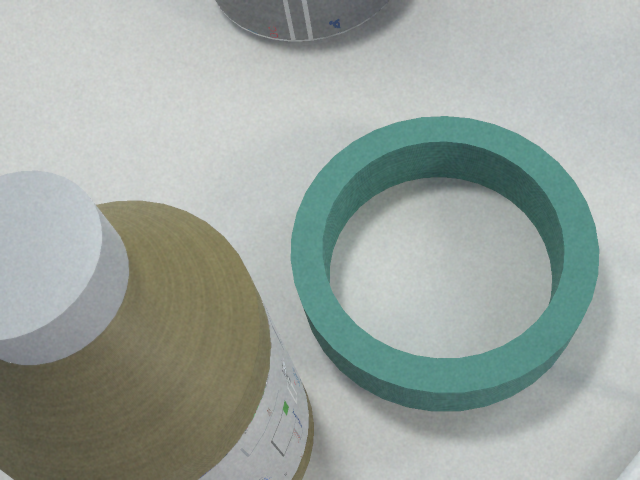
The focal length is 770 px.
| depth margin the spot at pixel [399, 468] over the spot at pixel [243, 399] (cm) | 8.4 |
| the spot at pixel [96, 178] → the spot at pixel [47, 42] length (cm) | 7.6 |
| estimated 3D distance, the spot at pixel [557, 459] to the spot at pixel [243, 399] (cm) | 12.4 |
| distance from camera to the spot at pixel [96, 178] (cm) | 29.8 |
